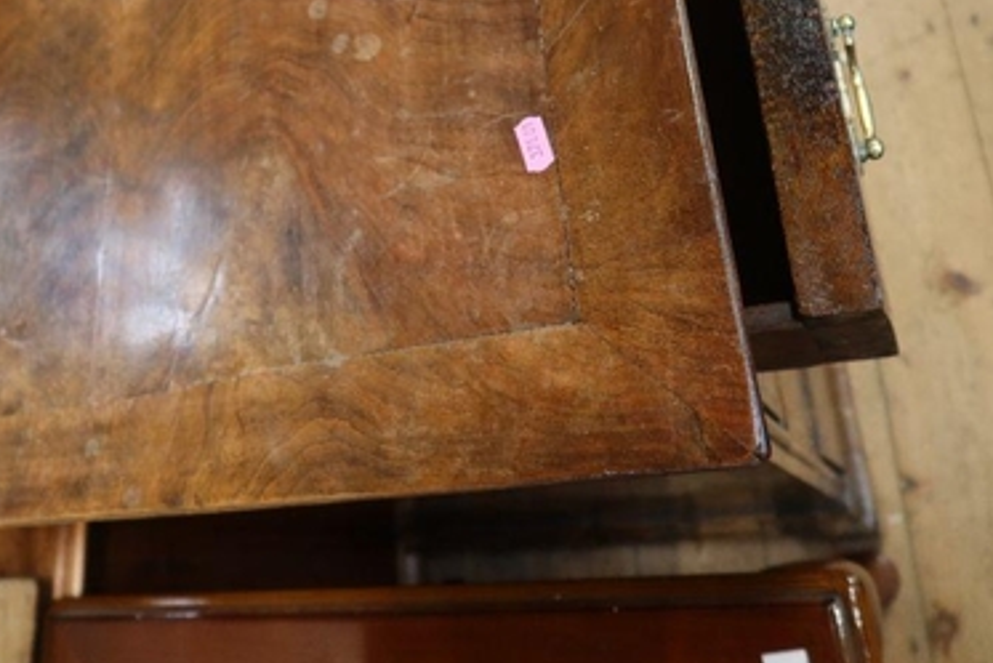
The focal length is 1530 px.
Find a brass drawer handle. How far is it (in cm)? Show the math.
Position in the image: (855, 91)
Opposite edges: (839, 17), (869, 158)
Apparent span = sqrt((869 - 839)^2 + (158 - 17)^2) = 144 px
True span: about 8.6 cm
Distance = focal length * true span / apparent span = 1530 * 8.6 / 144 = 91.4 cm
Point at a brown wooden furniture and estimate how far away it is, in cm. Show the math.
Position in the image: (480, 629)
Opposite edges: (49, 645), (871, 621)
Apparent span = sqrt((871 - 49)^2 + (645 - 621)^2) = 822 px
True span: about 58.9 cm
Distance = focal length * true span / apparent span = 1530 * 58.9 / 822 = 109.6 cm
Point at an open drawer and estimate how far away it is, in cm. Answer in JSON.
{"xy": [770, 86], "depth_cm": 82.6}
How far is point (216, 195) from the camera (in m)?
0.954
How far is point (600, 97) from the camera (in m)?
0.800
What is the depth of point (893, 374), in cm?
144.5
